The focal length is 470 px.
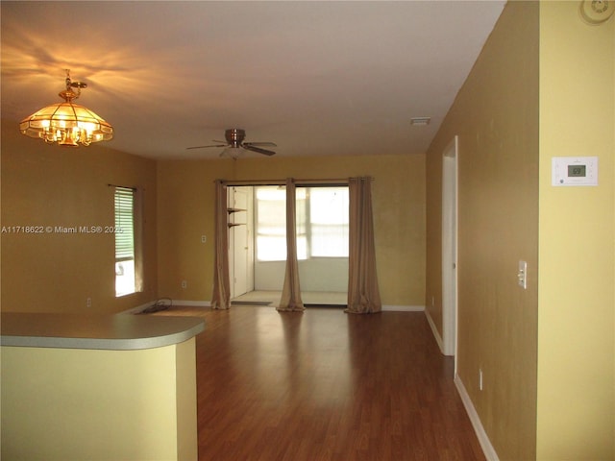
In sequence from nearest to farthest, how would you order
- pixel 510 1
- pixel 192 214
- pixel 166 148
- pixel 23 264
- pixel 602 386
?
1. pixel 602 386
2. pixel 510 1
3. pixel 23 264
4. pixel 166 148
5. pixel 192 214

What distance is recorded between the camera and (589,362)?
1816 millimetres

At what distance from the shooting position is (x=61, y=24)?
252cm

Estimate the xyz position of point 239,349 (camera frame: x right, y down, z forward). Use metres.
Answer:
(-0.75, 1.32, 5.17)

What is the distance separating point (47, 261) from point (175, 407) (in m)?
4.15

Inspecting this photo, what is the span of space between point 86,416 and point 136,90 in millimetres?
2568

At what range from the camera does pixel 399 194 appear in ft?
24.3

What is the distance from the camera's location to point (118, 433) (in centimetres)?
207

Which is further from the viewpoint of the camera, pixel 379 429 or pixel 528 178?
pixel 379 429

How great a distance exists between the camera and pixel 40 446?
212 cm

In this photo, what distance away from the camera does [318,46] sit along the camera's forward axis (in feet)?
9.28

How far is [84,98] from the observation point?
155 inches

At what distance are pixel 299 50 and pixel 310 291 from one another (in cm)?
678

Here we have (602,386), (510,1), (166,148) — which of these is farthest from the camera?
(166,148)

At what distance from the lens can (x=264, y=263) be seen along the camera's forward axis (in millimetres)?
9773

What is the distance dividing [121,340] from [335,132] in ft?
13.2

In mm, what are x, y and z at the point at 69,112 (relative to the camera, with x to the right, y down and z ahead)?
(-1490, -737, 2918)

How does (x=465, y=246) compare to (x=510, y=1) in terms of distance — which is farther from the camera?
(x=465, y=246)

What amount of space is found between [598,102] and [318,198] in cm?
746

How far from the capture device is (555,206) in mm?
1805

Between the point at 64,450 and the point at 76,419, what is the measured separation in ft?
0.54

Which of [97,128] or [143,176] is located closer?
[97,128]

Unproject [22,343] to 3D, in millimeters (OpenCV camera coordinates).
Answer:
(-1257, 498, 2055)
